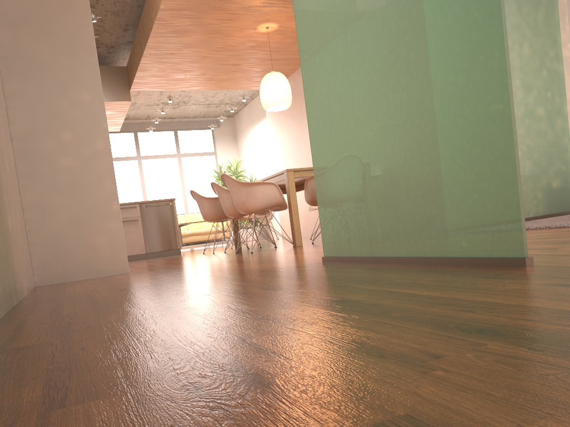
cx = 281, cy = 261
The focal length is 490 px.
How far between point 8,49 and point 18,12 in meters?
0.31

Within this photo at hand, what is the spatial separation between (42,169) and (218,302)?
295 centimetres

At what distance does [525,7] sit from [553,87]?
754mm

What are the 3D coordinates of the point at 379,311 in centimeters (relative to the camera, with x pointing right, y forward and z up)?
(22, 109, -11)

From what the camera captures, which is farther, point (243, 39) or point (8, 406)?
point (243, 39)

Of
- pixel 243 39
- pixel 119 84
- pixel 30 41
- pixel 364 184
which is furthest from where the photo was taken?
pixel 119 84

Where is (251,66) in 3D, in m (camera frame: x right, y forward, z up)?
(-0.46, 7.71, 3.06)

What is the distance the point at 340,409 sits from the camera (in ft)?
1.82

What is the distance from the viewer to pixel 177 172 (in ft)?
42.2

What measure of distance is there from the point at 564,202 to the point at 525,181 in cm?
53

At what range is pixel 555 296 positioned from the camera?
1016mm

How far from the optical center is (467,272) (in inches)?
61.1

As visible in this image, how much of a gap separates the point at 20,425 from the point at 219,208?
579cm

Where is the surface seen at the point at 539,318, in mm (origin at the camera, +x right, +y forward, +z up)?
(446, 849, -100)

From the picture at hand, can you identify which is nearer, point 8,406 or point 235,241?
point 8,406

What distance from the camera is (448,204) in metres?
1.78

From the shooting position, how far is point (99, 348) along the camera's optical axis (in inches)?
42.6

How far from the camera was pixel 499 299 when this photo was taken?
1.06 meters

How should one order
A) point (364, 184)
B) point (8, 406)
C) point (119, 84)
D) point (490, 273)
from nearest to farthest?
point (8, 406) < point (490, 273) < point (364, 184) < point (119, 84)

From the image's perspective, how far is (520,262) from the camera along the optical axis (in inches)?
60.0

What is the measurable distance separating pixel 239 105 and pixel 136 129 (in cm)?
268

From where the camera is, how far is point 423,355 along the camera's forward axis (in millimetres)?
721

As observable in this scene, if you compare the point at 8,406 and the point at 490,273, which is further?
the point at 490,273
